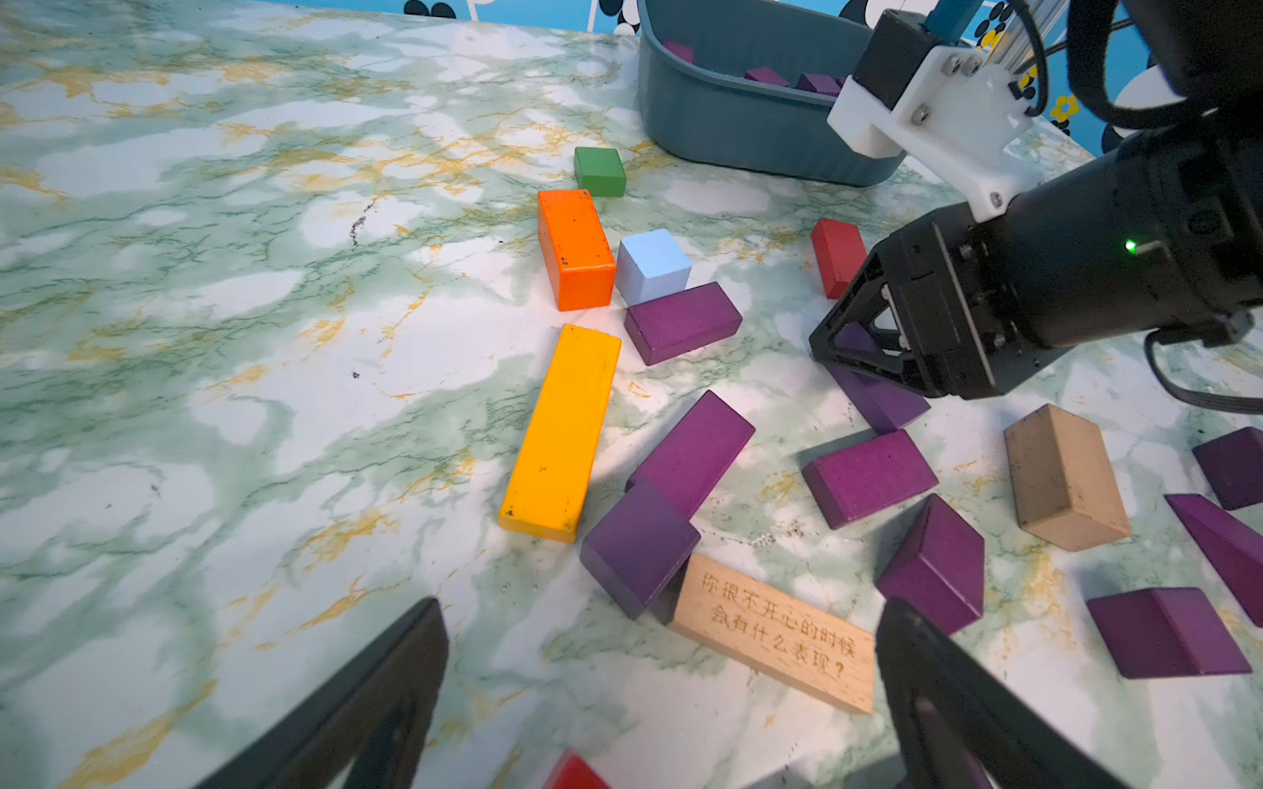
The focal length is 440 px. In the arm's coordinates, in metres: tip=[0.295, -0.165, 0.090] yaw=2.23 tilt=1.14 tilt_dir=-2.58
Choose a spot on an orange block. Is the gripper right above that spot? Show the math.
Orange block: pixel (572, 237)
Going straight down, the gripper lands at: (605, 665)
Error right in the picture ≈ -0.033 m
Error up in the picture ≈ 0.175 m
Picture right, in the arm's axes = (cos(yaw), sin(yaw)) = (cos(2.23), sin(2.23)) = (-0.612, 0.790)
Picture up, in the arm's axes = (-sin(yaw), cos(yaw)) = (-0.790, -0.612)
Move = error right × picture right + error up × picture up = -0.033 × (-0.612, 0.790) + 0.175 × (-0.790, -0.612) = (-0.118, -0.133) m
Target = tip + move = (0.295, -0.165) + (-0.118, -0.133) = (0.177, -0.298) m
Length of the move = √((-0.118)² + (-0.133)²) = 0.178 m
Lined up (within 0.02 m)? 0.178 ≥ 0.02, so no
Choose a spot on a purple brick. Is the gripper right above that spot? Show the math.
Purple brick: pixel (691, 319)
Going straight down, the gripper lands at: (605, 665)
Error right in the picture ≈ 0.035 m
Error up in the picture ≈ 0.148 m
Picture right, in the arm's axes = (cos(yaw), sin(yaw)) = (cos(2.23), sin(2.23)) = (-0.612, 0.790)
Picture up, in the arm's axes = (-sin(yaw), cos(yaw)) = (-0.790, -0.612)
Move = error right × picture right + error up × picture up = 0.035 × (-0.612, 0.790) + 0.148 × (-0.790, -0.612) = (-0.138, -0.063) m
Target = tip + move = (0.295, -0.165) + (-0.138, -0.063) = (0.157, -0.228) m
Length of the move = √((-0.138)² + (-0.063)²) = 0.152 m
Lined up (within 0.02 m)? 0.152 ≥ 0.02, so no
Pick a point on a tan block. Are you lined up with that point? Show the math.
Tan block: pixel (1067, 497)
Going straight down, the gripper lands at: (605, 665)
Error right in the picture ≈ 0.210 m
Error up in the picture ≈ 0.064 m
Picture right, in the arm's axes = (cos(yaw), sin(yaw)) = (cos(2.23), sin(2.23)) = (-0.612, 0.790)
Picture up, in the arm's axes = (-sin(yaw), cos(yaw)) = (-0.790, -0.612)
Move = error right × picture right + error up × picture up = 0.210 × (-0.612, 0.790) + 0.064 × (-0.790, -0.612) = (-0.179, 0.127) m
Target = tip + move = (0.295, -0.165) + (-0.179, 0.127) = (0.116, -0.038) m
Length of the move = √((-0.179)² + 0.127²) = 0.219 m
Lined up (within 0.02 m)? 0.219 ≥ 0.02, so no
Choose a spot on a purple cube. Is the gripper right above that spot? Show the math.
Purple cube: pixel (1164, 634)
Going straight down, the gripper lands at: (605, 665)
Error right in the picture ≈ 0.228 m
Error up in the picture ≈ 0.012 m
Picture right, in the arm's axes = (cos(yaw), sin(yaw)) = (cos(2.23), sin(2.23)) = (-0.612, 0.790)
Picture up, in the arm's axes = (-sin(yaw), cos(yaw)) = (-0.790, -0.612)
Move = error right × picture right + error up × picture up = 0.228 × (-0.612, 0.790) + 0.012 × (-0.790, -0.612) = (-0.149, 0.173) m
Target = tip + move = (0.295, -0.165) + (-0.149, 0.173) = (0.146, 0.008) m
Length of the move = √((-0.149)² + 0.173²) = 0.228 m
Lined up (within 0.02 m)? 0.228 ≥ 0.02, so no
